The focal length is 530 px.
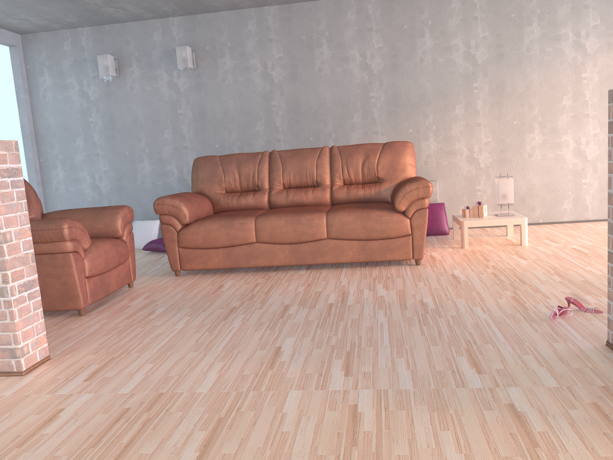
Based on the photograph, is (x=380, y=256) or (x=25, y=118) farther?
(x=25, y=118)

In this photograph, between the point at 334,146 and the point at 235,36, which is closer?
the point at 334,146

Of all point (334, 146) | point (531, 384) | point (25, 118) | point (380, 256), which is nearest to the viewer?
point (531, 384)

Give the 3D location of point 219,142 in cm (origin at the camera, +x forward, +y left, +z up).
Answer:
(585, 96, 97)

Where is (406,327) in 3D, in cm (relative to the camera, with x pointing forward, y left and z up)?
(266, -50, -49)

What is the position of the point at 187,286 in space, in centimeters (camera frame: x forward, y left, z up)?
(393, 88, -42)

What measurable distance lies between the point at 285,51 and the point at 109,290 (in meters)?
3.25

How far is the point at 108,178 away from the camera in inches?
239

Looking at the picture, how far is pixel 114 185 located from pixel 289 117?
2170mm

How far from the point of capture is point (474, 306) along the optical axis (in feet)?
9.61

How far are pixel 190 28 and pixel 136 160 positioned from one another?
5.15ft

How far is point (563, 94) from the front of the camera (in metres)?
5.34

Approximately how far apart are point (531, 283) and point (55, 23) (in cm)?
529

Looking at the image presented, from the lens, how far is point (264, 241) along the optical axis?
414 centimetres

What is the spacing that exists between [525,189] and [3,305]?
486 cm

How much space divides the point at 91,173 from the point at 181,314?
3.54m

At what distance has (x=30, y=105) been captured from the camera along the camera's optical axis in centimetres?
606

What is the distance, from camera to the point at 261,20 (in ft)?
18.4

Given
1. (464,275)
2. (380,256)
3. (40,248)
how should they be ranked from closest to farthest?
(40,248), (464,275), (380,256)

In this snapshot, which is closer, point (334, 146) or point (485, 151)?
point (334, 146)

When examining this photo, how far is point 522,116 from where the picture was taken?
213 inches

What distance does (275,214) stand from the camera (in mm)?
4186

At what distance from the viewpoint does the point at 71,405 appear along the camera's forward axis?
6.74 ft
